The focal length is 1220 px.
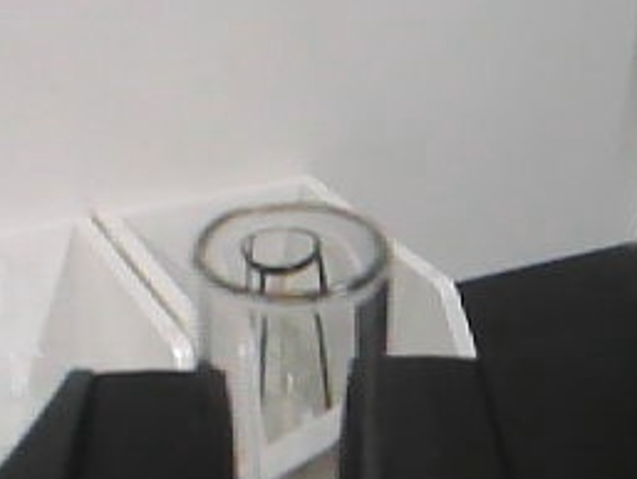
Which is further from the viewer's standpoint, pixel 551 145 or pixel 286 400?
pixel 551 145

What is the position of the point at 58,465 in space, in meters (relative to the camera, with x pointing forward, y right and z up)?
(0.094, -0.020, -0.017)

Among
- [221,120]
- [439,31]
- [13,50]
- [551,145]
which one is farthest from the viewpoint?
[551,145]

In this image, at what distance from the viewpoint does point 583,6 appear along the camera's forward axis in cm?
90.3

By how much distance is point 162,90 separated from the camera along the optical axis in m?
0.768

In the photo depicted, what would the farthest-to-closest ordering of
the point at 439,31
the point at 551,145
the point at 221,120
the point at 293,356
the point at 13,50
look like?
the point at 551,145, the point at 439,31, the point at 221,120, the point at 13,50, the point at 293,356

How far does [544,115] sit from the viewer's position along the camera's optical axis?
3.036 ft

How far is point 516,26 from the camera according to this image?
881mm

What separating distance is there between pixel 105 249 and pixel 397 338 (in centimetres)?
18.2

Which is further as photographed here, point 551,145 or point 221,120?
point 551,145

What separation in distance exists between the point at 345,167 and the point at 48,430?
0.762 meters

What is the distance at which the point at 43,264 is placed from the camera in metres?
0.763

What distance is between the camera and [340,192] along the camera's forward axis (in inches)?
34.02

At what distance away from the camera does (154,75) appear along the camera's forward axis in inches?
30.02

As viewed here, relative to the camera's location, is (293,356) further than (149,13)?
No

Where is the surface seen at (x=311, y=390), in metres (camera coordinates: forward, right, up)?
(0.108, -0.001, -0.013)

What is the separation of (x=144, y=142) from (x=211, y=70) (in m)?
0.063

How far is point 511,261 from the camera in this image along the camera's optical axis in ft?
3.174

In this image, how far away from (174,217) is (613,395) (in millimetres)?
304

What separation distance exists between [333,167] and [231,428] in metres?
0.752

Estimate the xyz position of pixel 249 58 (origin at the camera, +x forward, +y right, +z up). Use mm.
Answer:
(789, -45, 118)

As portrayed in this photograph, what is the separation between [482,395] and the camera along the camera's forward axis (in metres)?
0.105
